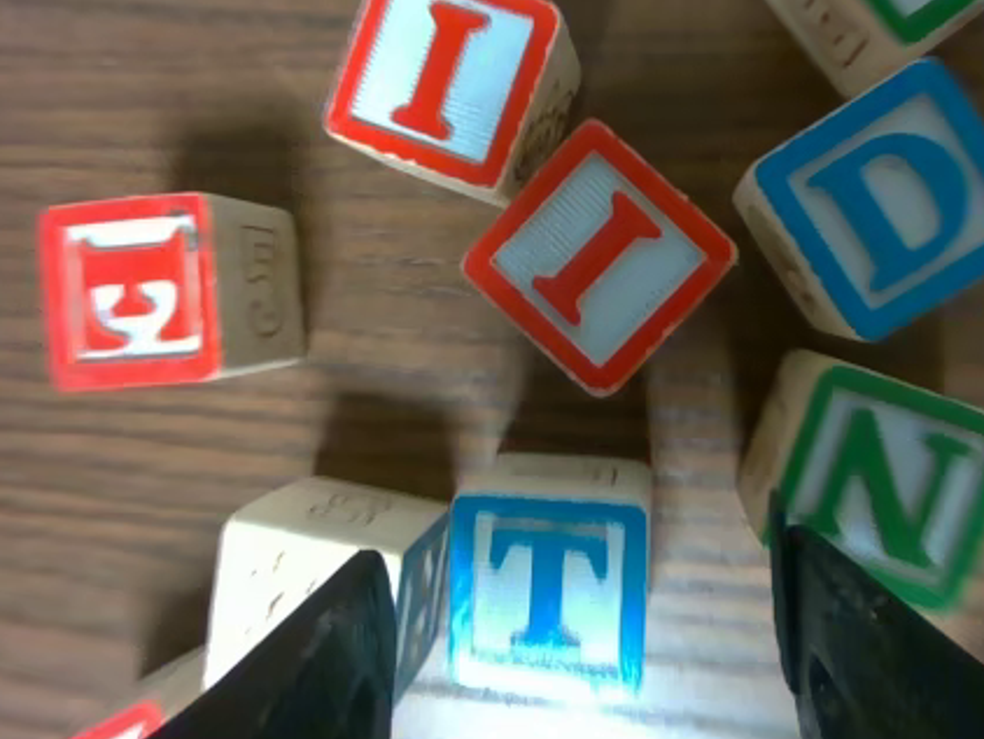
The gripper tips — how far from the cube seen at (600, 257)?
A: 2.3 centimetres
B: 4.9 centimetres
B
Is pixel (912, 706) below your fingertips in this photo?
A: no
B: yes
B
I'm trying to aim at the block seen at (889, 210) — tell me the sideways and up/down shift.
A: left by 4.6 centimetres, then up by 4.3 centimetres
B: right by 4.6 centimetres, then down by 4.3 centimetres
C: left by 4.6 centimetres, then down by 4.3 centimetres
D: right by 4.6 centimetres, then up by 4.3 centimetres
D
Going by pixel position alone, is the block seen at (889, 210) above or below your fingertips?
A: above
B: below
A
